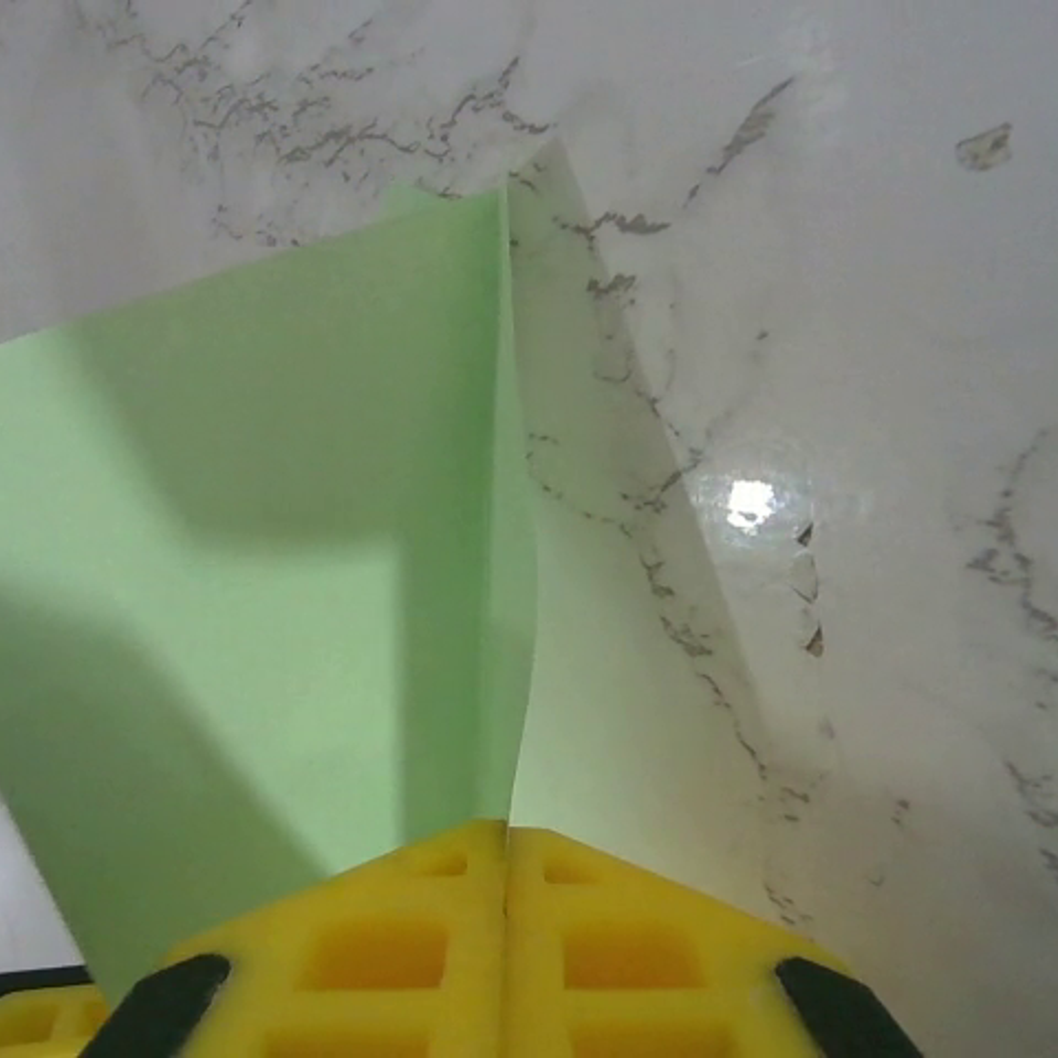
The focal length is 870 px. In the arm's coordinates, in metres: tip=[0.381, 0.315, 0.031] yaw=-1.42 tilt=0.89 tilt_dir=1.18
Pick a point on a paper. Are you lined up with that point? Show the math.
Paper: at (201, 530)
Spot straight below the gripper: (602, 836)
Offset right in the picture: about -0.043 m
Offset up in the picture: about 0.037 m
Picture right, in the arm's axes = (cos(yaw), sin(yaw)) = (cos(-1.42), sin(-1.42)) = (0.150, -0.989)
Picture up, in the arm's axes = (-sin(yaw), cos(yaw)) = (0.989, 0.150)
Move = offset right * picture right + offset up * picture up = -0.043 * (0.150, -0.989) + 0.037 * (0.989, 0.150) = (0.030, 0.048) m
Goal = tip + move = (0.381, 0.315) + (0.030, 0.048) = (0.411, 0.363) m
Length of the move = sqrt(0.030^2 + 0.048^2) = 0.057 m
Lined up (within 0.02 m)? 0.057 >= 0.02, so no
